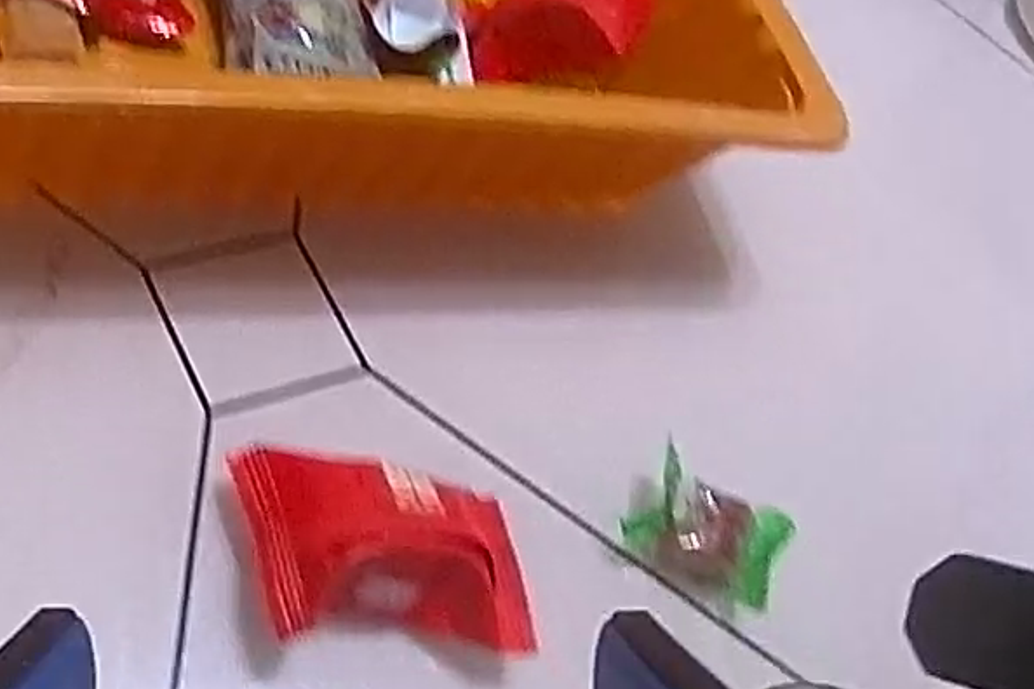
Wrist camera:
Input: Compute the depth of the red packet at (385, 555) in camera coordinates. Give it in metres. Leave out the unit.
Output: 0.274
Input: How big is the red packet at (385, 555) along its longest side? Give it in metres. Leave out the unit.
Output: 0.063
